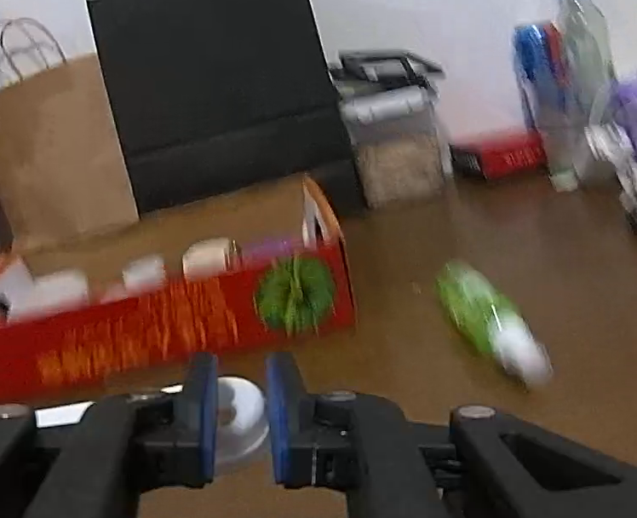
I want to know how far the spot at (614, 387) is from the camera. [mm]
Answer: About 303 millimetres from the camera.
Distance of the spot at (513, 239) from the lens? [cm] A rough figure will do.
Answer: 54 centimetres, roughly.
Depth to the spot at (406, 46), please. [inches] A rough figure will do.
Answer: Looks like 30 inches.
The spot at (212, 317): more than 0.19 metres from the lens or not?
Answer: Yes
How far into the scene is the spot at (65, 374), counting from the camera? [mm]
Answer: Somewhere near 436 millimetres.
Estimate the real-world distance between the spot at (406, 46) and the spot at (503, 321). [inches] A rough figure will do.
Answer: Roughly 20 inches in a straight line.
